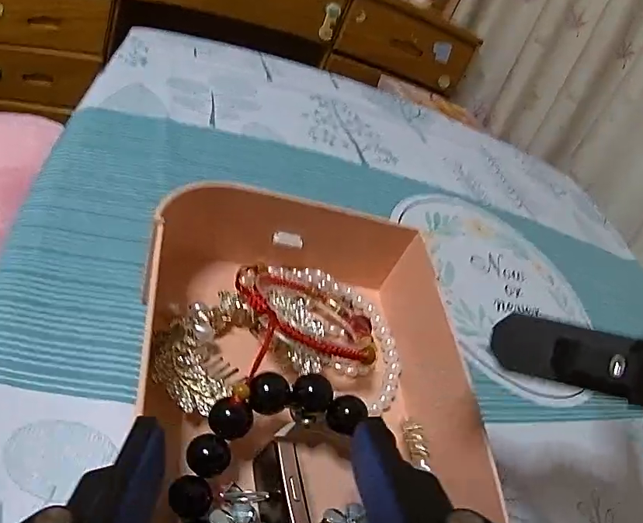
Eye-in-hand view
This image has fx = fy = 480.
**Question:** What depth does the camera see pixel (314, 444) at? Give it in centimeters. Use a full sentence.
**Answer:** The camera sees pixel (314, 444) at a depth of 18.3 centimeters.

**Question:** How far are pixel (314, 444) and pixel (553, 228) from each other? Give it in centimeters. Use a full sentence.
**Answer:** A string stretched from pixel (314, 444) to pixel (553, 228) would measure 40.8 centimeters.

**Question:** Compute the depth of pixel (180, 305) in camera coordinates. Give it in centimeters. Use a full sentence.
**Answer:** Looking through the camera, pixel (180, 305) is about 20.5 centimeters away.

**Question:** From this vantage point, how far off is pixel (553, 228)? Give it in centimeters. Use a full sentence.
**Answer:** Measured from the camera, pixel (553, 228) is 47.9 centimeters away.

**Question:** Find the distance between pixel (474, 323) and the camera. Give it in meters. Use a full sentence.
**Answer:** The range from the camera to pixel (474, 323) is 0.292 meters.

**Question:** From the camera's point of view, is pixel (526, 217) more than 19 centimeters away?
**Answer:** yes

